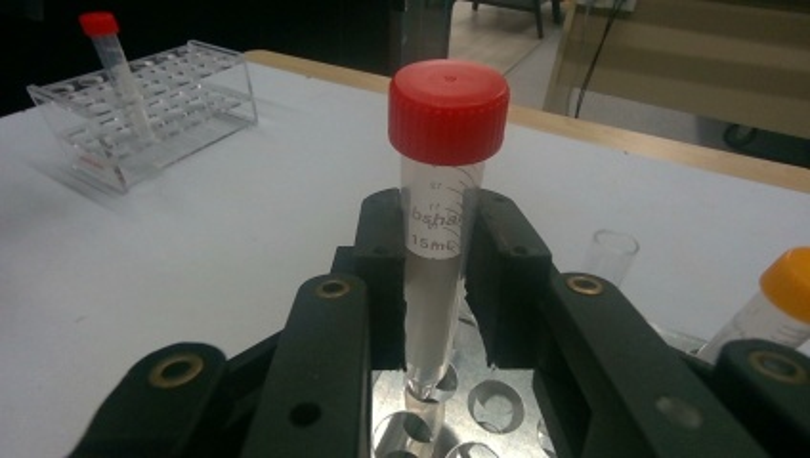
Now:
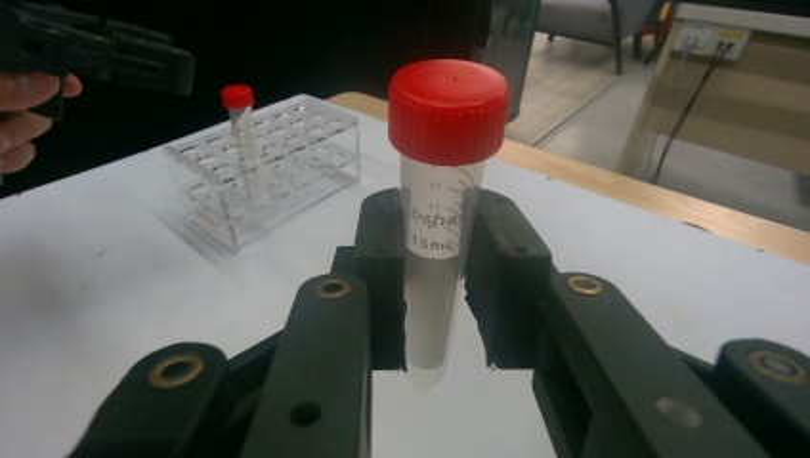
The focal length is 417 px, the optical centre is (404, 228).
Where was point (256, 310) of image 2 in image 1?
[146, 239]
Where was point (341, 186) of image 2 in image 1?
[237, 127]
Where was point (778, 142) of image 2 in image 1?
[672, 86]
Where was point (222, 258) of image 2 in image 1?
[111, 199]
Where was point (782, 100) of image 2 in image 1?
[672, 46]
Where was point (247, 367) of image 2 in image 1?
on the gripper
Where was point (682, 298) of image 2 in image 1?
[555, 193]
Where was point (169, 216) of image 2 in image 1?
[51, 167]
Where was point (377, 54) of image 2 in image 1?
[292, 21]
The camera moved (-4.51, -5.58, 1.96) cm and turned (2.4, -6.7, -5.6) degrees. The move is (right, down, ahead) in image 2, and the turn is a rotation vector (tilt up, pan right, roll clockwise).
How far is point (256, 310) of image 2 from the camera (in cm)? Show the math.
In image 1: (146, 239)
Lens distortion: small
With the camera's turn undone = (146, 239) rotated by (-2.4, 6.7, 5.6) degrees = (208, 234)
Shift in y = 234 − 310 = -76 px
Pixels from centre = 234 − 228 = 6 px
Depth = (focal length × move down − pixels from centre × move ahead) / shift = (417 × (-5.58) − 6 × 1.96) / (-76) = (-2326.86 − 11.76) / (-76) = -2338.62 / (-76) = 30.8 cm
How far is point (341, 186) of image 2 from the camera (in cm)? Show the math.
In image 1: (237, 127)
Lens distortion: small
With the camera's turn undone = (237, 127) rotated by (-2.4, 6.7, 5.6) degrees = (302, 136)
Shift in y = 136 − 186 = -50 px
Pixels from centre = 136 − 228 = -92 px
Depth = (focal length × move down − pixels from centre × move ahead) / shift = (417 × (-5.58) − (-92) × 1.96) / (-50) = (-2326.86 − (-180.32)) / (-50) = -2146.54 / (-50) = 42.9 cm
